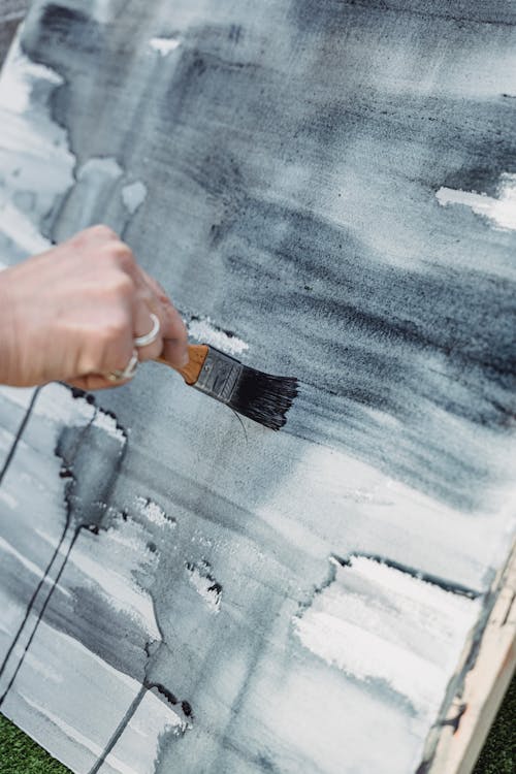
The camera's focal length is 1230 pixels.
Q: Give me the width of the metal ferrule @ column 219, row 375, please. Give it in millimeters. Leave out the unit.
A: 36
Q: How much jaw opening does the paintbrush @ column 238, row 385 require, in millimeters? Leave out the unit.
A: 33
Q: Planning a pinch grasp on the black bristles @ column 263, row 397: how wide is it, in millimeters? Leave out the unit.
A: 36
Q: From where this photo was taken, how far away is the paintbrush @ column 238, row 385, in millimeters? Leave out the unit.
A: 930
